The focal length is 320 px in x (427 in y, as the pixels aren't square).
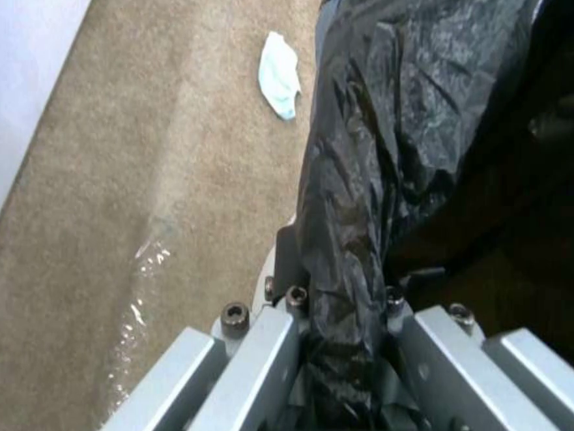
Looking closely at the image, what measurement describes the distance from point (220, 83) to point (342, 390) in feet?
1.638

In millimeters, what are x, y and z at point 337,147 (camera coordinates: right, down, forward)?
(18, -18, 112)

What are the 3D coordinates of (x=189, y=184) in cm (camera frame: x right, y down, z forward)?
(-13.7, -3.3, 45.5)

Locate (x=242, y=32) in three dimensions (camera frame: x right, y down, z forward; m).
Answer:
(-0.082, -0.253, 0.590)

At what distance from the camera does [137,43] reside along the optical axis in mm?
501

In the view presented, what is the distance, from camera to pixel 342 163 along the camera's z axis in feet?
0.363

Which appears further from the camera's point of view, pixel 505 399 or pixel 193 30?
pixel 193 30

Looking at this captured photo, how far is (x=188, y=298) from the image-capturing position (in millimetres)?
405

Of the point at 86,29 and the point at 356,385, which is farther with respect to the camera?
the point at 86,29

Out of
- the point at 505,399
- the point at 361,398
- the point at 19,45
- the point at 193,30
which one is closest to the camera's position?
the point at 505,399

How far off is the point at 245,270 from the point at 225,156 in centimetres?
13.9

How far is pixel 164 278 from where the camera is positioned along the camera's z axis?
0.403 m

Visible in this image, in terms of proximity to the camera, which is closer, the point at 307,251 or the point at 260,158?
the point at 307,251

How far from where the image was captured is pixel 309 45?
2.110ft

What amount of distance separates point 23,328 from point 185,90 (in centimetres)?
31.3

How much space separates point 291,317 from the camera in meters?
0.097

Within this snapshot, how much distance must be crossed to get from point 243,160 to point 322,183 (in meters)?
0.400

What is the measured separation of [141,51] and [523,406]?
1.835 feet

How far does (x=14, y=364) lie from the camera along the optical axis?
12.78 inches

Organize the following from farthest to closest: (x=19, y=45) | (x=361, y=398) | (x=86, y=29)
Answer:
(x=86, y=29), (x=19, y=45), (x=361, y=398)

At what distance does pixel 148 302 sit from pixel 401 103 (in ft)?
1.184

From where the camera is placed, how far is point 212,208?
457 mm

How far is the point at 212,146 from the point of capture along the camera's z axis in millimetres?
490
